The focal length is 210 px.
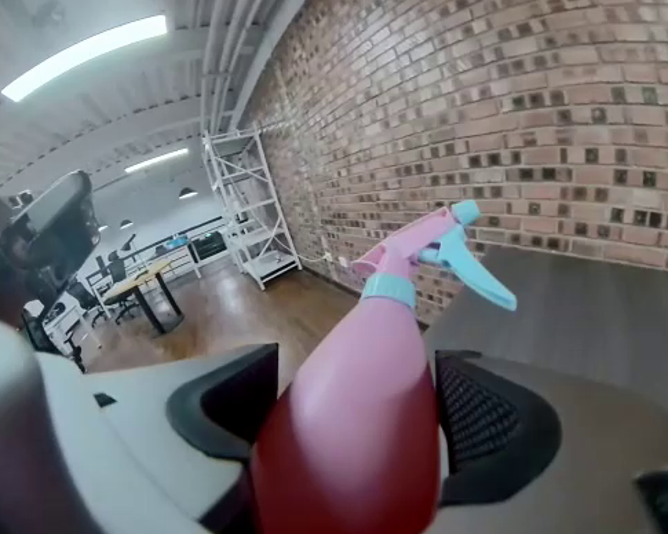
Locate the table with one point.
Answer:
(628, 297)

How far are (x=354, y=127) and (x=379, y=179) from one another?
340mm

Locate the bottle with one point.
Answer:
[354, 449]

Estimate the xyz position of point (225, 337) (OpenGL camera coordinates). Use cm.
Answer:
(-104.3, -68.9, -187.0)

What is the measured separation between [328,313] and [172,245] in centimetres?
374.1

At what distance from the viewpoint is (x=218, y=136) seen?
1912 millimetres

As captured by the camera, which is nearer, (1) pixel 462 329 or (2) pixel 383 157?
(1) pixel 462 329

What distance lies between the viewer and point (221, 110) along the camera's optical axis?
7.839 feet

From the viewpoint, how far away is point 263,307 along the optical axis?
7.181ft

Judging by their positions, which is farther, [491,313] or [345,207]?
[345,207]

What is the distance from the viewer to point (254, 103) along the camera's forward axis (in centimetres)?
196.1

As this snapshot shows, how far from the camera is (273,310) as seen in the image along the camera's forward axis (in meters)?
2.084

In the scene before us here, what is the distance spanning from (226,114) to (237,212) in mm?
1975

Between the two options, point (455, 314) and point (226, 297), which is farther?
point (226, 297)

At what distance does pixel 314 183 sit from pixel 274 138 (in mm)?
821

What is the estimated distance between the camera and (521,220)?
567 millimetres

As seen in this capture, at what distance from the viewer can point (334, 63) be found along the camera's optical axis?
870 mm

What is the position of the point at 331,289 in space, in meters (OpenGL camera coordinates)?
(-0.030, -0.234, -2.132)

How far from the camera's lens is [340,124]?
1080 millimetres
